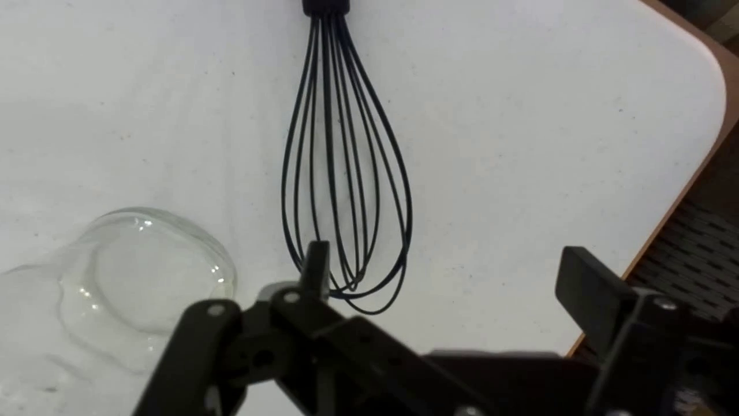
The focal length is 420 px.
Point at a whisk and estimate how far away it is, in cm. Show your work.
Position in the image: (332, 55)
Edge pixels: (284, 157), (401, 157)
Size in pixels = 401 − 284 = 117 px
Physical size ≈ 6.2 cm
Depth = focal length × physical size ÷ size in pixels = 420 × 6.2 ÷ 117 = 22.3 cm
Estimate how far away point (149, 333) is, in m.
0.24
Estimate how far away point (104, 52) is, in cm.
20.8
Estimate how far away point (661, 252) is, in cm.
32.7
